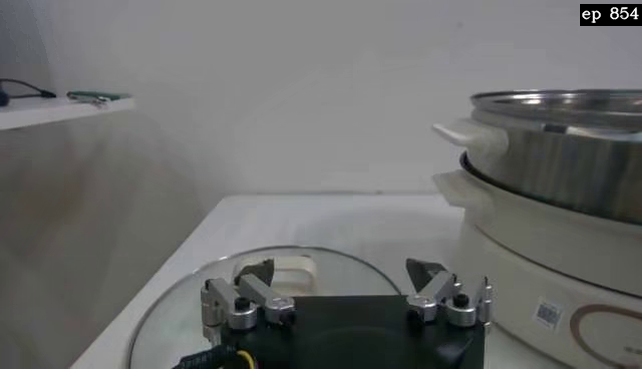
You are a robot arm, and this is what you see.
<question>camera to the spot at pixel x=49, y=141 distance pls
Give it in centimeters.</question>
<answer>70.2</answer>
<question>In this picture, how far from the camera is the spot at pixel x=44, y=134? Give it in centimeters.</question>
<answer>69.7</answer>
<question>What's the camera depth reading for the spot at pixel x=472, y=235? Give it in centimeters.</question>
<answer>34.4</answer>
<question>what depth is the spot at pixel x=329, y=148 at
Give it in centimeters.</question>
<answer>67.0</answer>
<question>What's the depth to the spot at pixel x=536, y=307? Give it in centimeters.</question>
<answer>27.9</answer>
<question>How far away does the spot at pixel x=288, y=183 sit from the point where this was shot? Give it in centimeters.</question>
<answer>70.0</answer>
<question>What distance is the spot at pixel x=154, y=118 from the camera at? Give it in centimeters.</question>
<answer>67.1</answer>
